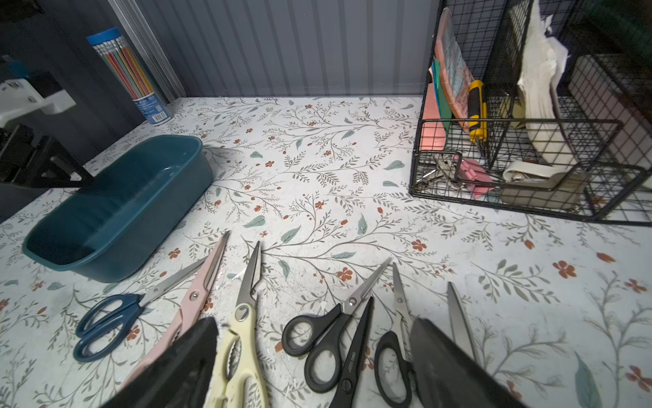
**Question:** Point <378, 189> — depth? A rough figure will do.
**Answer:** Around 33cm

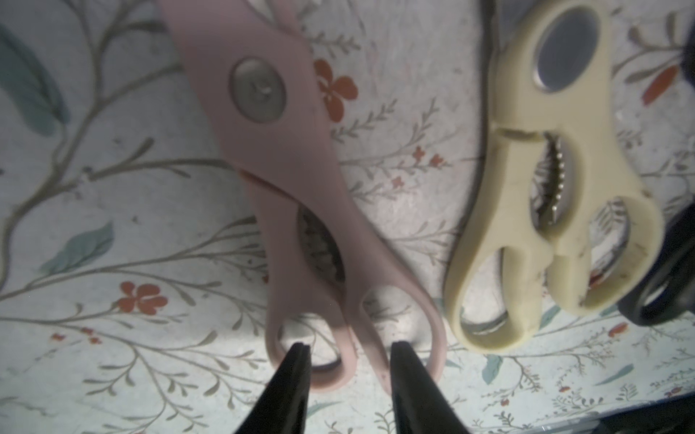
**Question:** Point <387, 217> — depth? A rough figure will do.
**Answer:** Around 8cm

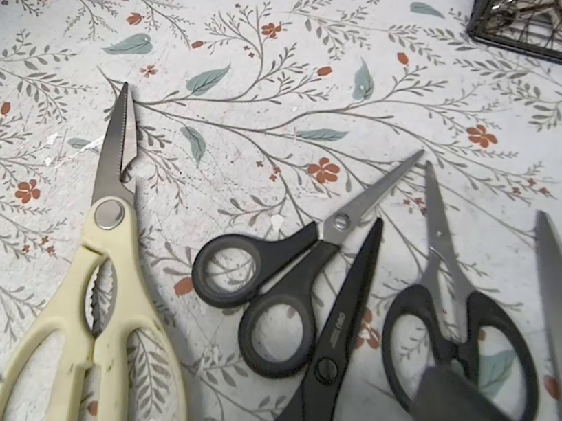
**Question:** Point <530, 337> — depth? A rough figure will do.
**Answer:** Around 23cm

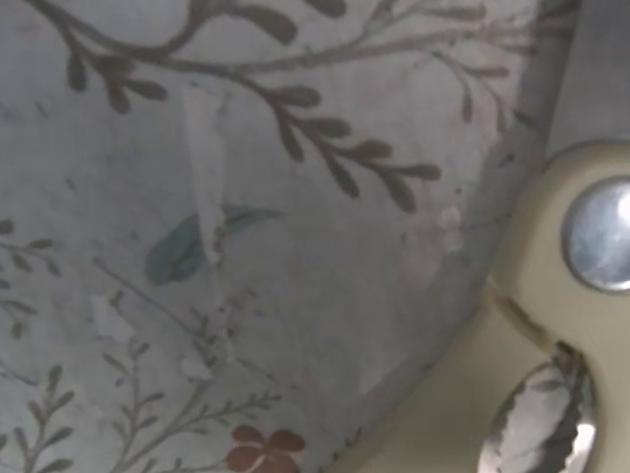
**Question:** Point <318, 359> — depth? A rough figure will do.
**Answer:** Around 10cm

